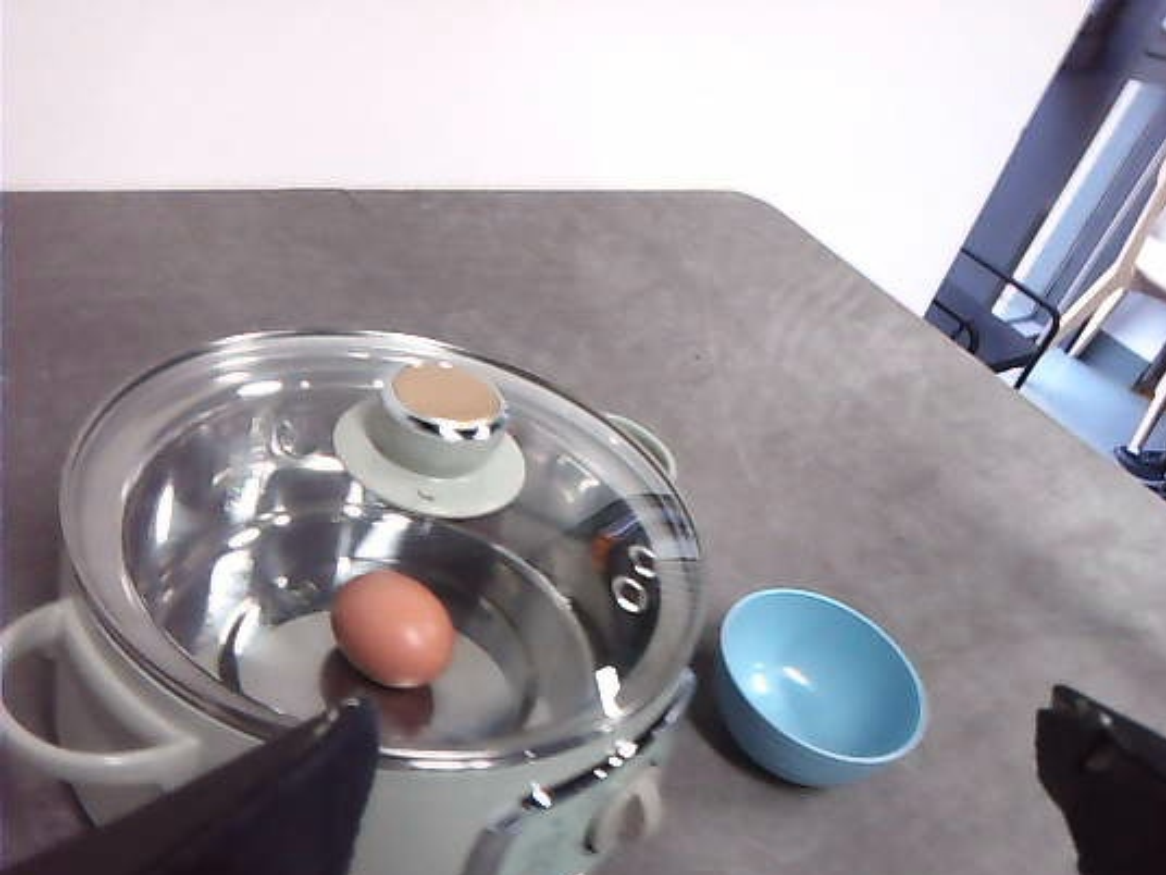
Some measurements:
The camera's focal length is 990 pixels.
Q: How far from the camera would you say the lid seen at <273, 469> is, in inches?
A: I'd estimate 16.8 inches.
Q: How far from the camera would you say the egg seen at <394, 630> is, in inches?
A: I'd estimate 17.6 inches.
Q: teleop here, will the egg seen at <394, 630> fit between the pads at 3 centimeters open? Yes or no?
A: no
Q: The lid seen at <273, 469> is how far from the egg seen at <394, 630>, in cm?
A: The distance is about 8.7 centimeters.
